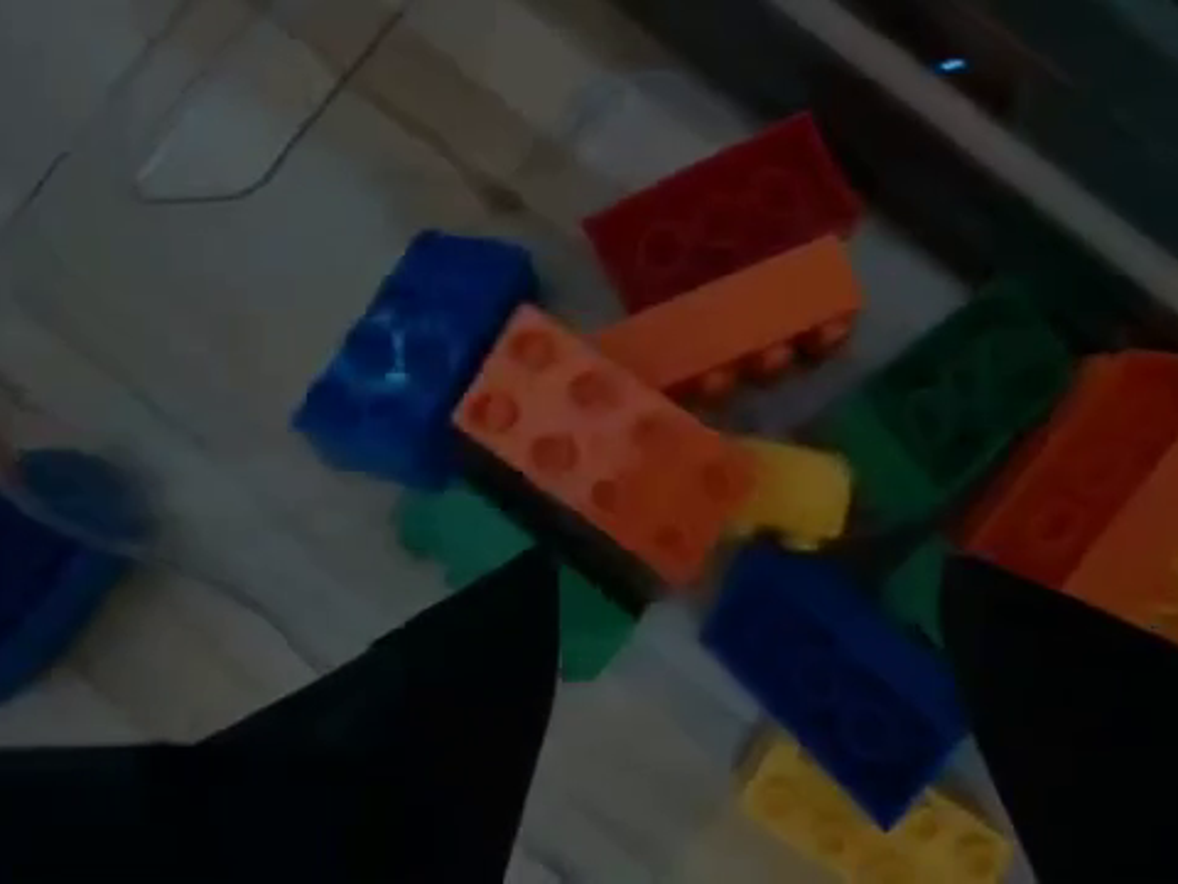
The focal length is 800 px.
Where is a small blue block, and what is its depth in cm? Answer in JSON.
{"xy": [371, 418], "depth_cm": 18.4}
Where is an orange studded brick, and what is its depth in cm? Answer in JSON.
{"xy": [1098, 504], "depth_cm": 17.8}
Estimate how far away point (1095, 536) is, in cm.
17.4
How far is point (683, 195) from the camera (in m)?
0.20
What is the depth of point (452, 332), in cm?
18.7
